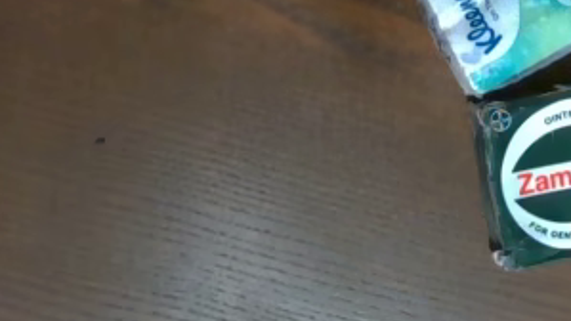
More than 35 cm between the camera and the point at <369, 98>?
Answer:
No
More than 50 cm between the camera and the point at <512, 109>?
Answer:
No
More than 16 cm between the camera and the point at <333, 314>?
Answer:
Yes
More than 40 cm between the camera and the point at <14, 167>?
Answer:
No
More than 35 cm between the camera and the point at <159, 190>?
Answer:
No
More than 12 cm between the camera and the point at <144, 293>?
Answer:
Yes
